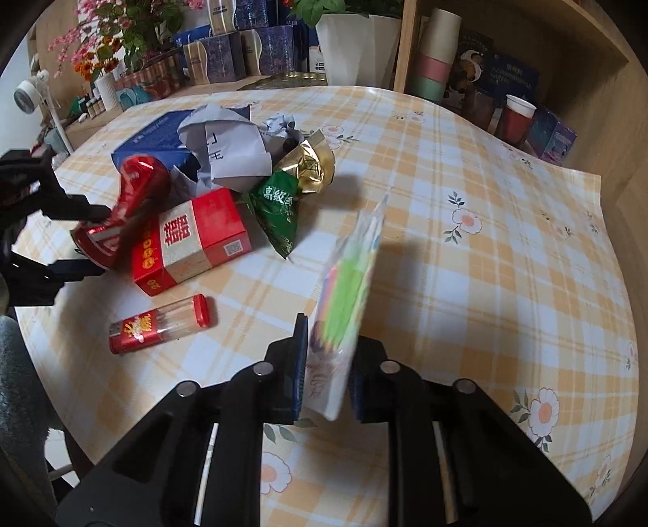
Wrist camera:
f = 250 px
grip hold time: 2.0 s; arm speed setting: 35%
Camera distance of the green-and-gold wrapper seen at (292, 194)? -> around 16.9 cm
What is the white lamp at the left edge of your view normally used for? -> It is normally used to light up a space.
Work out which of the red carton seen at (190, 239) and the spot seen at (158, 324) is closer to the camera. -> the spot seen at (158, 324)
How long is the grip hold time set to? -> The grip hold time is set to 2.0 s.
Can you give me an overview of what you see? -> I see a round table covered with a yellow and white checked cloth with a flower pattern, and a clear packet between my gripper's jaws. On the table are a red box, crumpled paper, shiny wrappers and a small clear container with red ends. Behind it are potted plants, dark blue boxes and a wooden shelf holding cups.
How far is the surface at (321, 272) from me, looking through this camera? -> around 16.6 cm
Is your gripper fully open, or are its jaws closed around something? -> The jaws are closed around a clear plastic packet with colourful strips inside.
Along the optical axis, what's the offset from the surface at (386, 388) to the checked table seen at (506, 243)? -> around 11.4 cm
